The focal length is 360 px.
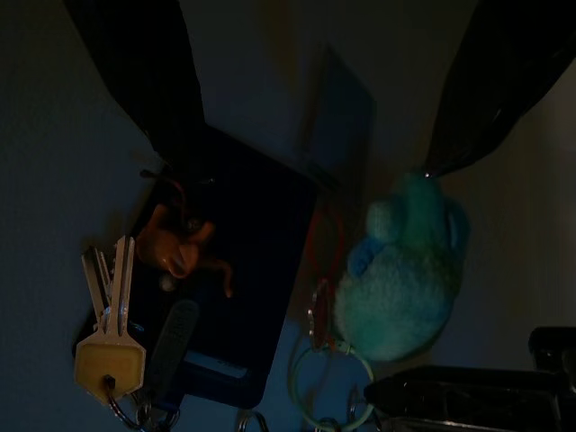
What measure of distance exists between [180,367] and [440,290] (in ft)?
0.30

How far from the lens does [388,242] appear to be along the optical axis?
0.14 m

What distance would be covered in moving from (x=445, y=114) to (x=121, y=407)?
0.13m

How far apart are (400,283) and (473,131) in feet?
0.21

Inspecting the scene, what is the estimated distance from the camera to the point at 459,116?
0.09 metres

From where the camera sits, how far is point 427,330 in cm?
13.7

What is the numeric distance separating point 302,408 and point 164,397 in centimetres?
7.2

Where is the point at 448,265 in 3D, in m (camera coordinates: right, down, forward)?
(0.058, 0.017, 0.135)

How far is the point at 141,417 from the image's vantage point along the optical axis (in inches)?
4.50

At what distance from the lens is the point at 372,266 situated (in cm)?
14.0

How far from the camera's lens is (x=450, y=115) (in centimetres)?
9.3

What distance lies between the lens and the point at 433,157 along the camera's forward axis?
107 millimetres

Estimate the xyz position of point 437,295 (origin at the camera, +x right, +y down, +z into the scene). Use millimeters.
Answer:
(53, 27, 132)

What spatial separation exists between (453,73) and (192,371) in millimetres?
111

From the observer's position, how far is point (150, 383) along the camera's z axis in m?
0.12

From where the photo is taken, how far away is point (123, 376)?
0.11 m

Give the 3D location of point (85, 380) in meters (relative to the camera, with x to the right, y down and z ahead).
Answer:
(-0.059, 0.046, 0.105)
